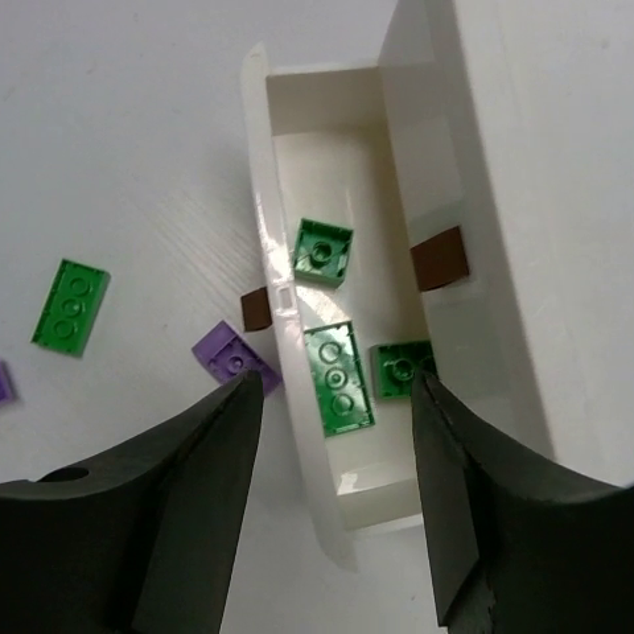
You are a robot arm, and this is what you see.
[request] If the green lego at <77, 291> were knocked straight sideways toward the farther of the photo's left and right edges, which edge would it head for, right or left?
1: left
2: right
[reply] 2
[request] Poking the studded green brick at <321, 254> so it drifts toward the green lego at <77, 291>: left or right side, as the camera sees it?
1: left
2: right
[reply] 2
[request] From the camera's point of view, which way should the gripper move to get away from the purple lego at <223, 353>, left or right?
1: right
2: left
[reply] 1
[request] To slide the purple lego at <223, 353> until it touches the studded green brick at <321, 254>, which way, left or right, must the purple lego at <223, 353> be pushed as seen in the image?
1: left
2: right
[reply] 2
